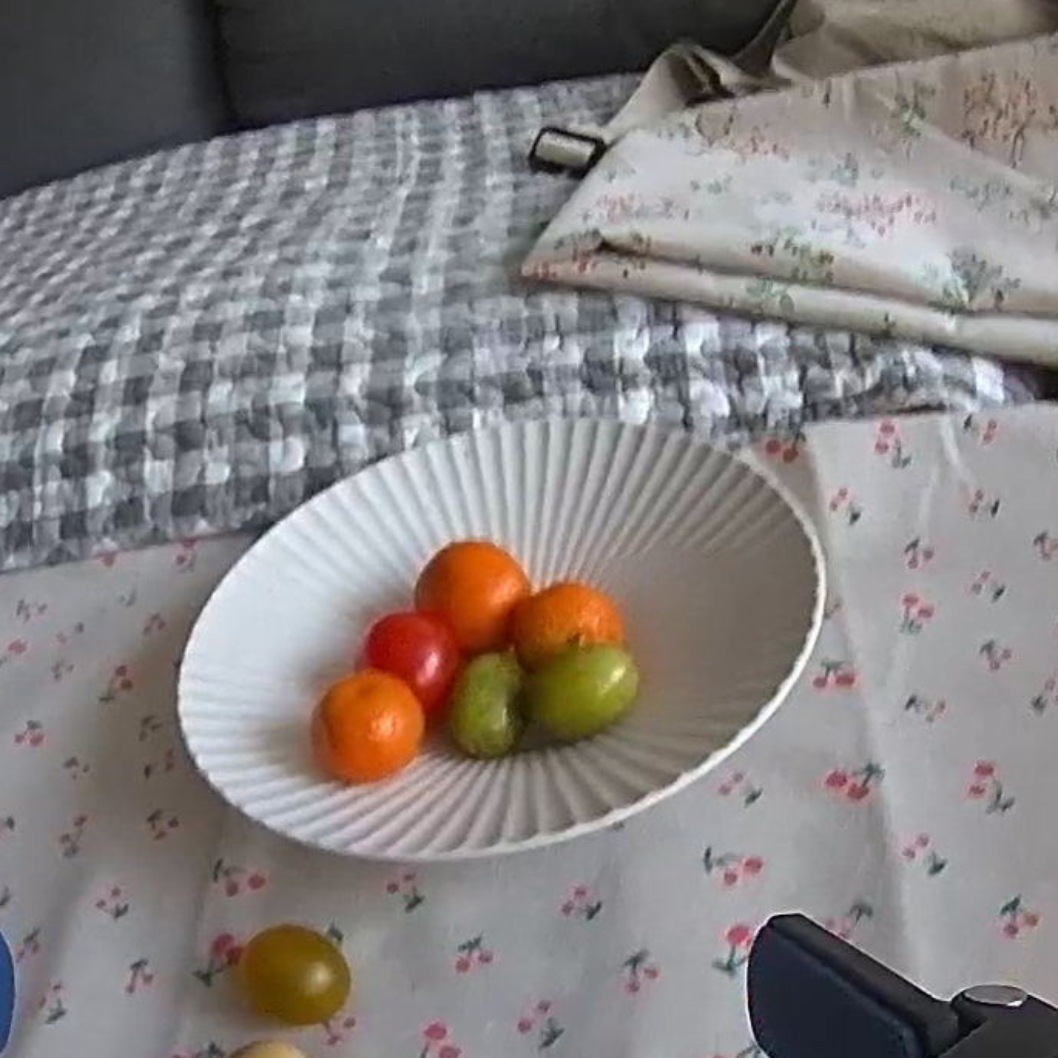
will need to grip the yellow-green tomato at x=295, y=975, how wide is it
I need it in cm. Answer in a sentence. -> Width-wise, the yellow-green tomato at x=295, y=975 comes in at 3.1cm.
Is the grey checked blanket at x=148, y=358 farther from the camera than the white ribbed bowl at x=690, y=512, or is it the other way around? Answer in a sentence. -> Comparing how far the grey checked blanket at x=148, y=358 and the white ribbed bowl at x=690, y=512 are from the camera, the farther is the grey checked blanket.
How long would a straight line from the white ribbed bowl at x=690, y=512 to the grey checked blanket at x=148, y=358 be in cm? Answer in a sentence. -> The direct distance between the white ribbed bowl at x=690, y=512 and the grey checked blanket at x=148, y=358 works out to 29.2cm.
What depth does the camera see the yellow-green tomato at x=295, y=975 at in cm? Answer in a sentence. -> From the viewpoint of this photo, the yellow-green tomato at x=295, y=975 is 31.3cm away.
